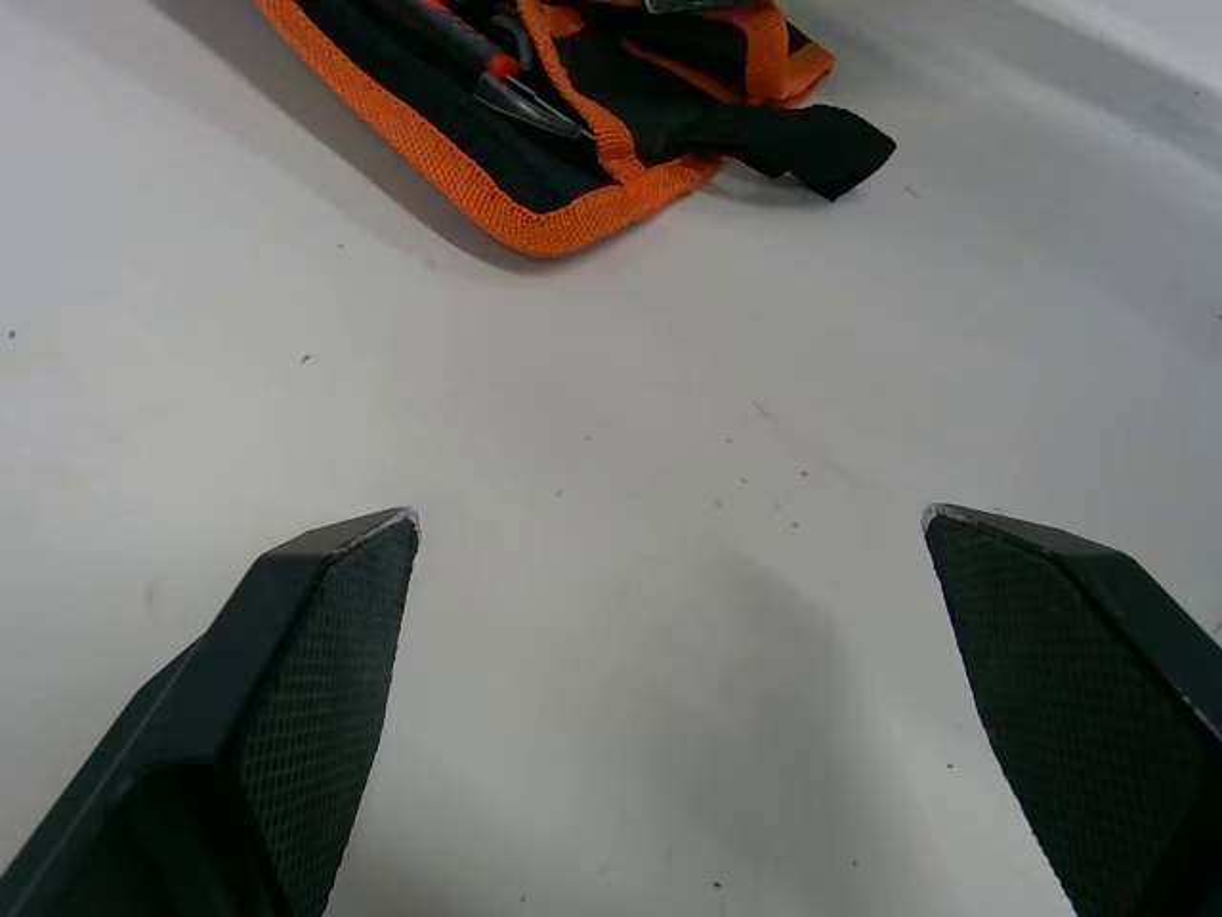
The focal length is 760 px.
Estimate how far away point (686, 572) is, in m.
0.127
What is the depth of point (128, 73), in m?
0.167
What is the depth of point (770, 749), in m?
0.112
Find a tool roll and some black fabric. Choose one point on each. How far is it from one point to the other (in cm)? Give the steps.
Tool roll: at (562, 123), depth: about 16.9 cm
Black fabric: at (545, 170), depth: about 16.3 cm
Gap across the image: about 1.4 cm
Depth gap = 16.9 - 16.3 = 0.6 cm
Straight-line distance = sqrt(gap across the image^2 + depth gap^2) = sqrt(1.4^2 + 0.6^2) = 1.5 cm
